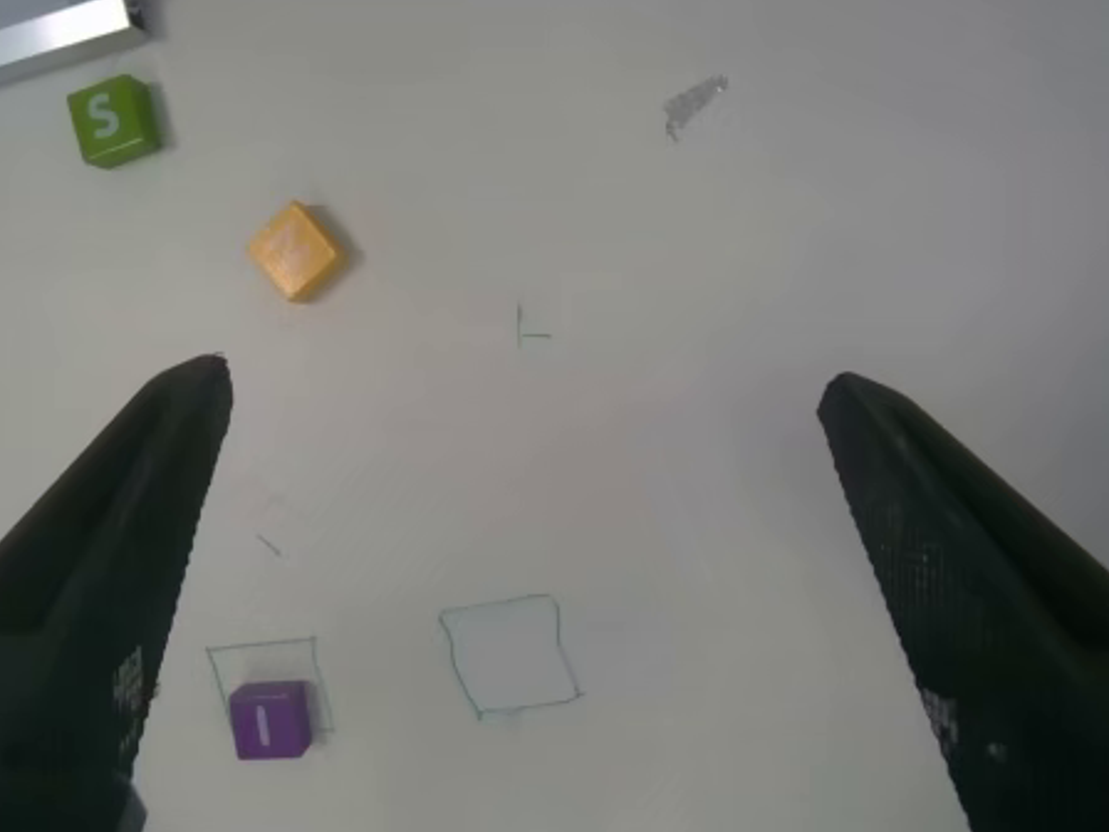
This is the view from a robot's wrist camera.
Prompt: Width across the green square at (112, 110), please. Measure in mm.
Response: It's about 32 mm across.

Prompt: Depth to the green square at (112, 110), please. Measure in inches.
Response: It's roughly 13 in from the lens.

